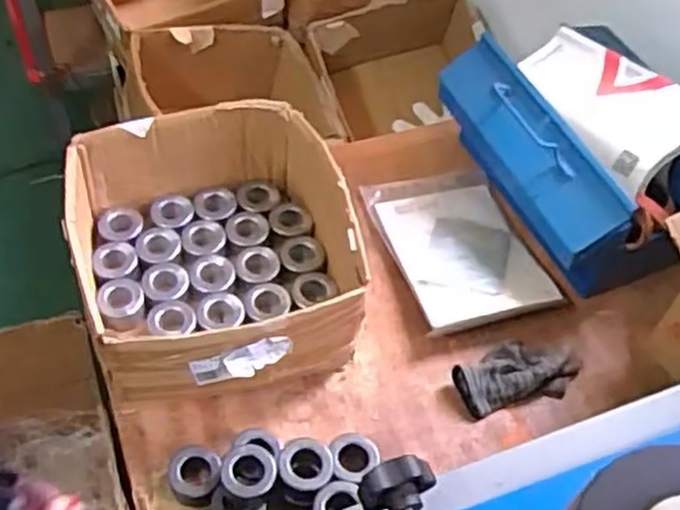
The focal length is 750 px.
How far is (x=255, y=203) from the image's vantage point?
107.7 centimetres

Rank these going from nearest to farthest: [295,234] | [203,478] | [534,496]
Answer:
[534,496] → [203,478] → [295,234]

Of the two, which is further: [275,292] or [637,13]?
[637,13]

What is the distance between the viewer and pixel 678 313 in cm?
92.1

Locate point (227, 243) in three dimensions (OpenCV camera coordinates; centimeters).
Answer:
(-15.7, -1.7, 104.1)

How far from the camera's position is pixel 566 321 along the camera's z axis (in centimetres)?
104.7

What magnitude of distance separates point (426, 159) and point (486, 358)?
36.5cm

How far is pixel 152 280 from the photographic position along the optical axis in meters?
0.974

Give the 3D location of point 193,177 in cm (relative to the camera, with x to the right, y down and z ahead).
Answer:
(-20.6, -10.9, 104.7)

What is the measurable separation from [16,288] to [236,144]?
3.462 feet

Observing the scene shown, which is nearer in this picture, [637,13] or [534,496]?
[534,496]

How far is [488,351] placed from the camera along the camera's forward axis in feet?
3.266

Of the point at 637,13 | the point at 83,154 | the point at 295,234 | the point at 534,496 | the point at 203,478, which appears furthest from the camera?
the point at 637,13

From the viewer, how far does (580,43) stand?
1120 mm

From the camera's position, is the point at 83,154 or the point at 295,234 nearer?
the point at 83,154

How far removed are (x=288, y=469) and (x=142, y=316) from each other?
282 millimetres

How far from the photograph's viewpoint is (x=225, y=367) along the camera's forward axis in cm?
84.0

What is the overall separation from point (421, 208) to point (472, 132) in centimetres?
13.3

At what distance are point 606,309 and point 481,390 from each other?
0.240 metres

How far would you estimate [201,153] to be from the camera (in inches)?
40.21

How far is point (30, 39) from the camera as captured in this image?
5.280 feet

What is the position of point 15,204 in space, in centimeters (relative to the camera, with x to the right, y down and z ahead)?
(-82.7, -13.1, 186.0)

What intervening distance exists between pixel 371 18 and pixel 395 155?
1.121 feet
